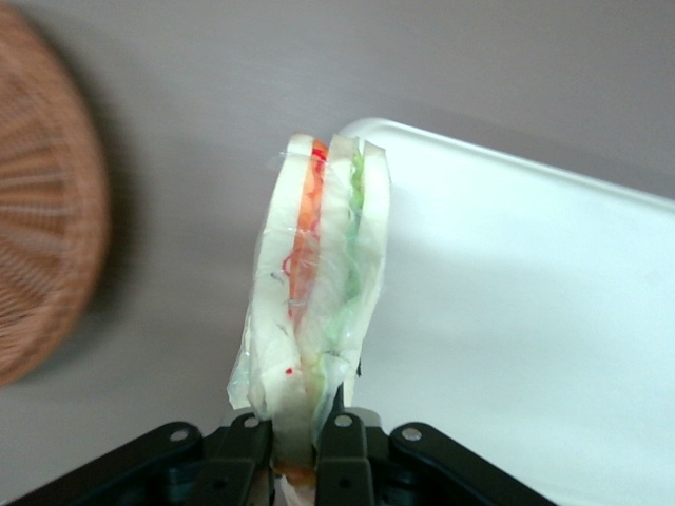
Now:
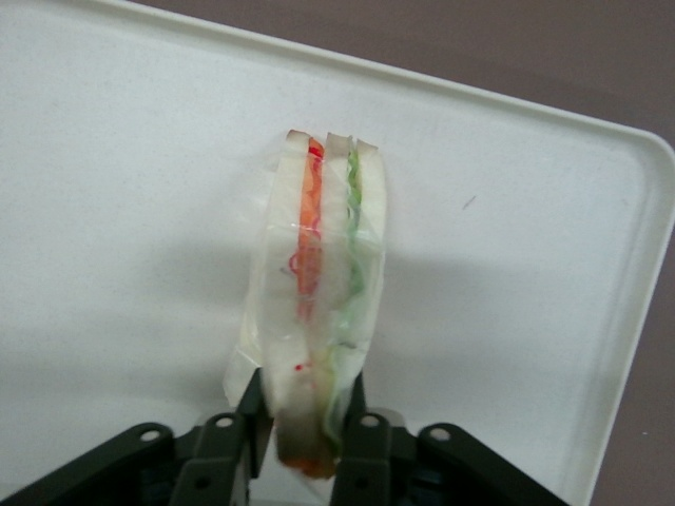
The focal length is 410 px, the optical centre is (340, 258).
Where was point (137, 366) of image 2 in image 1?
[410, 362]
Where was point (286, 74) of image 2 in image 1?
[543, 183]
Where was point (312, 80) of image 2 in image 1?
[560, 188]
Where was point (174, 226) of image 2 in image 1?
[452, 275]
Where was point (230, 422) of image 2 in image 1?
on the gripper
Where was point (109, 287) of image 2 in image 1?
[403, 310]
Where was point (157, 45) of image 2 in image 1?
[463, 161]
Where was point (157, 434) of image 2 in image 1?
on the gripper
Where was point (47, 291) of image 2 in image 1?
hidden
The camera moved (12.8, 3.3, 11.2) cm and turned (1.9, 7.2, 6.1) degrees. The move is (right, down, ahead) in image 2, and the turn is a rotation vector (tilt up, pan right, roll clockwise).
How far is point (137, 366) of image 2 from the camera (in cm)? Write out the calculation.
Same point in image 1: (410, 362)
Lens distortion: small
Corrected for the turn = (410, 362) rotated by (-1.9, -7.2, -6.1) degrees = (370, 370)
Disparity in x = 370 - 137 = 233 px
Pixels from centre = 370 - 340 = 30 px
Depth = (focal length × move right - pixels from centre × move ahead) / disparity = (410 × 12.8 - 30 × 11.2) / 233 = (5248 - 336) / 233 = 4912 / 233 = 21.1 cm
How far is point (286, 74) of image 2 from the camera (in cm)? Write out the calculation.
Same point in image 1: (543, 183)
Lens distortion: small
Corrected for the turn = (543, 183) rotated by (-1.9, -7.2, -6.1) degrees = (474, 183)
Disparity in x = 474 - 286 = 188 px
Pixels from centre = 474 - 340 = 134 px
Depth = (focal length × move right - pixels from centre × move ahead) / disparity = (410 × 12.8 - 134 × 11.2) / 188 = (5248 - 1500.8) / 188 = 3747.2 / 188 = 19.9 cm
